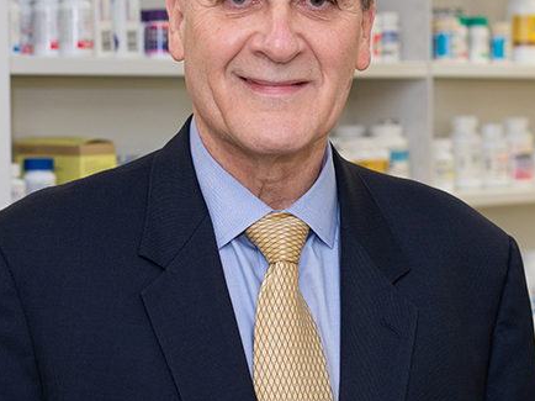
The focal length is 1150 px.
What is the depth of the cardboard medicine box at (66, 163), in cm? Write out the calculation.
Edge pixels: (14, 159), (116, 159)
Physical size ≈ 22.1 cm
Size in the image = 116 - 14 = 102 px
Depth = focal length × physical size / size in the image = 1150 × 22.1 / 102 = 249.2 cm
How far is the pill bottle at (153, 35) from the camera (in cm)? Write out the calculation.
Edge pixels: (154, 8), (158, 57)
Physical size ≈ 11.0 cm
Size in the image = √((158 - 154)² + (57 - 8)²) = 49 px
Depth = focal length × physical size / size in the image = 1150 × 11.0 / 49 = 258.2 cm
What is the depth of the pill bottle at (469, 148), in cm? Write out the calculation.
Edge pixels: (464, 115), (470, 189)
Physical size ≈ 20.9 cm
Size in the image = √((470 - 464)² + (189 - 115)²) = 74 px
Depth = focal length × physical size / size in the image = 1150 × 20.9 / 74 = 324.8 cm
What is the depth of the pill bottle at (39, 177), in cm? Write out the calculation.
Edge pixels: (33, 157), (33, 192)
Physical size ≈ 7.4 cm
Size in the image = 192 - 157 = 35 px
Depth = focal length × physical size / size in the image = 1150 × 7.4 / 35 = 243.1 cm
